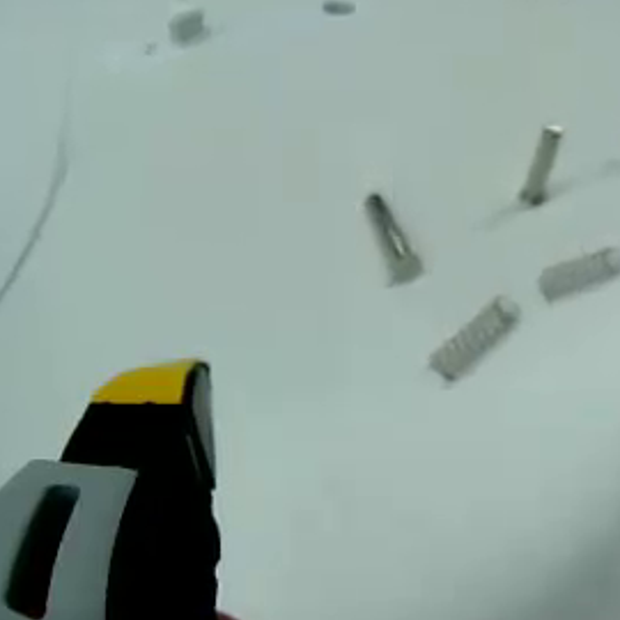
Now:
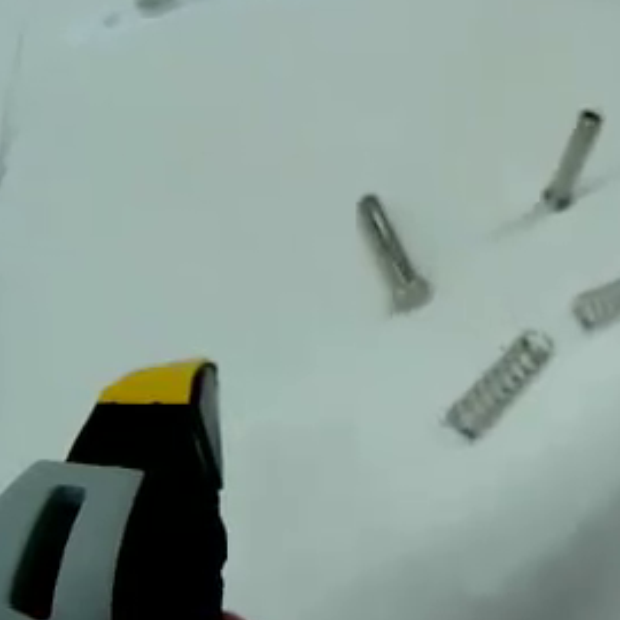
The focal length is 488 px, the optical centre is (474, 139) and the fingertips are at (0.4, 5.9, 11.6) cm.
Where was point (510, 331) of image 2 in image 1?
[486, 298]
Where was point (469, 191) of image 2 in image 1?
[457, 191]
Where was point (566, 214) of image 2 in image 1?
[540, 209]
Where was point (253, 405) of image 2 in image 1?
[265, 372]
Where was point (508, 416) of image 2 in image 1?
[480, 364]
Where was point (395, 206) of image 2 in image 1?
[395, 202]
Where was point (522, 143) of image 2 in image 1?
[504, 152]
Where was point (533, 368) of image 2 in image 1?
[503, 327]
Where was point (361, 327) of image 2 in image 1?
[359, 299]
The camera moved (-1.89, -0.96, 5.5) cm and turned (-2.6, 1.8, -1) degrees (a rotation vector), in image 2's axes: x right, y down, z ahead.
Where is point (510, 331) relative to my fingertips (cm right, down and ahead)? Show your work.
In image 1: (486, 298)
Lens distortion: too large to triangulate
Depth ≈ 20.0 cm
Right of the camera ≈ 1.6 cm
Down from the camera ≈ 8.3 cm
Offset = (right, down, depth) - fingertips = (1.6, 8.3, 20.0) - (0.4, 5.9, 11.6) = (1.2, 2.4, 8.4) cm
Between the fingers? no
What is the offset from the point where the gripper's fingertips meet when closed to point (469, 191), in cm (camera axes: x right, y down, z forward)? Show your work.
In image 1: (457, 191)
Lens distortion: small
With the camera's turn undone = (457, 191) rotated by (2.6, -1.8, 1) degrees = (441, 168)
Shift in x = 441 - 469 = -28 px
Pixels from centre = 441 - 474 = -33 px
Depth = (focal length × move right - pixels from centre × move ahead) / shift = (488 × (-1.89) - (-33) × 5.5) / (-28) = (-922.32 - (-181.5)) / (-28) = -740.82 / (-28) = 26.5 cm
Right of the camera = (x - centre x) × depth / focal length = (469 - 474) × 26.5 / 488 = -0.3 cm
Down from the camera = (y - centre y) × depth / focal length = (191 - 139) × 26.5 / 488 = 2.8 cm
Offset = (right, down, depth) - fingertips = (-0.3, 2.8, 26.5) - (0.4, 5.9, 11.6) = (-0.7, -3.1, 14.9) cm
Between the fingers? no
